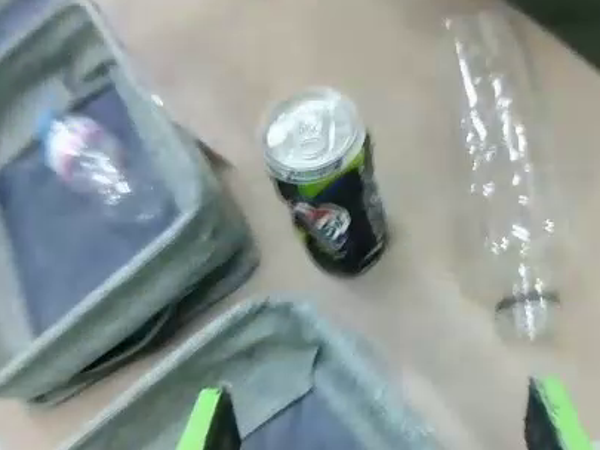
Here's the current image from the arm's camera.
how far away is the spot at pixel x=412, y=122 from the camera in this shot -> Approx. 418 millimetres
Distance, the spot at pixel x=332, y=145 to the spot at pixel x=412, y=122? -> Approx. 171 millimetres
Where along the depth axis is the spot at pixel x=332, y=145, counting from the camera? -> Approx. 269 millimetres
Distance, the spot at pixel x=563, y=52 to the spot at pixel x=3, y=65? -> Approx. 510 millimetres
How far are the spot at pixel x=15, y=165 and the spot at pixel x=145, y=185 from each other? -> Approx. 170 millimetres
